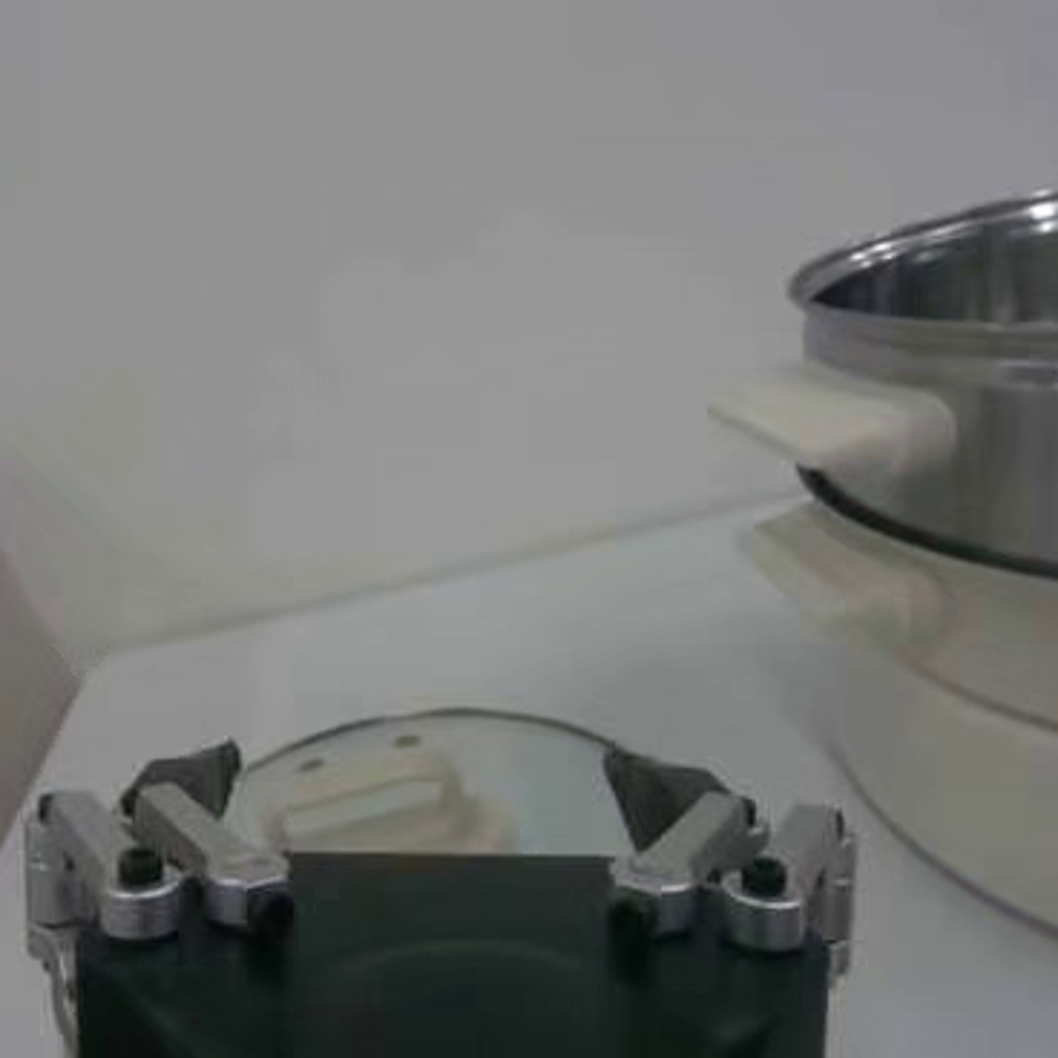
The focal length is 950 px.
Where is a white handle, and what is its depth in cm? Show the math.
Pixel: (835, 421)
Opposite edges: (734, 396), (949, 450)
Apparent size = √((949 − 734)² + (450 − 396)²) = 222 px
Actual size ≈ 7.3 cm
Distance = focal length × actual size ÷ apparent size = 950 × 7.3 ÷ 222 = 31.2 cm
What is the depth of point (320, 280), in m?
0.63
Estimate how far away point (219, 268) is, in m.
0.63
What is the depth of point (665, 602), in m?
0.60
